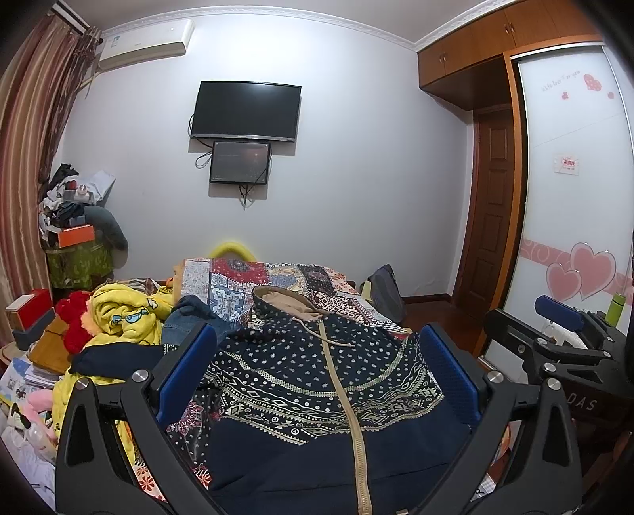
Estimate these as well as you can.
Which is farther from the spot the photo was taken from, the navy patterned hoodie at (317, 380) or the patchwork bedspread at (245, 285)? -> patchwork bedspread
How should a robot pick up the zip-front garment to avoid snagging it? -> Pinch the fabric gently, away from the zip
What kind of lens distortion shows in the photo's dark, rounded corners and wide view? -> Wide-angle fisheye distortion
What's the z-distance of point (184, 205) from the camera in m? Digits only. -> 1.46
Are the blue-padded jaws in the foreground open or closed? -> Open
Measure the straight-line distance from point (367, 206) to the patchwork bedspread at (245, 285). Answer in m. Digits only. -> 1.28
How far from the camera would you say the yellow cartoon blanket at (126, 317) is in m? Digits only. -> 0.49
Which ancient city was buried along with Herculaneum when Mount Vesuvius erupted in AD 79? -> The city of Pompeii was buried in the eruption.
